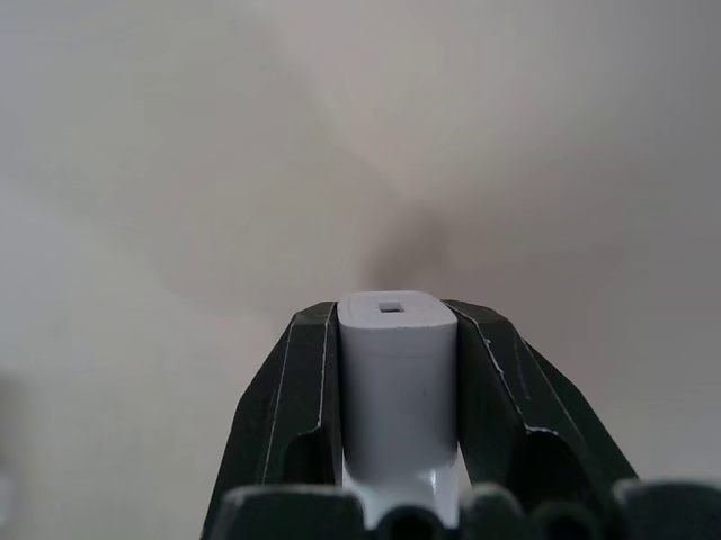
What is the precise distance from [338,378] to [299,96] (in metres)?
0.08

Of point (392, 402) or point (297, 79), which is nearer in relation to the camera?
point (392, 402)

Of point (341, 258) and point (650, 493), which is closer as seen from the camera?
point (650, 493)

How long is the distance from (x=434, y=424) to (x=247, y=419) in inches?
1.34

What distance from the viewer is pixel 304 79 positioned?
118 mm

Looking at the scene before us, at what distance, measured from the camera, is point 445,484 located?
81 millimetres

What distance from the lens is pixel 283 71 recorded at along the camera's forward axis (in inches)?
4.67

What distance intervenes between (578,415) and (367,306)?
0.133 feet

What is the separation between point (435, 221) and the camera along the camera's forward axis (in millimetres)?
121

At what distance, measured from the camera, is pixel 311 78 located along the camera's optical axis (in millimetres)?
118

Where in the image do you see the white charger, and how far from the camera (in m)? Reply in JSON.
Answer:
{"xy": [395, 378], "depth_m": 0.076}

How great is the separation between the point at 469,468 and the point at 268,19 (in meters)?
0.12

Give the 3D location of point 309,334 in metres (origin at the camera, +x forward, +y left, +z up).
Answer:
(0.076, 0.008, -0.011)

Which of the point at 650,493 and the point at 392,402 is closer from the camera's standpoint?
the point at 650,493

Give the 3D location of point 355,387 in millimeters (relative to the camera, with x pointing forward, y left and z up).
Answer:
(77, 0, -20)

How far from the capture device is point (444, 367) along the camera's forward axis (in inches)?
3.07

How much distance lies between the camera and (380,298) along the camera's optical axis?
9.2cm

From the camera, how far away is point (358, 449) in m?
0.08
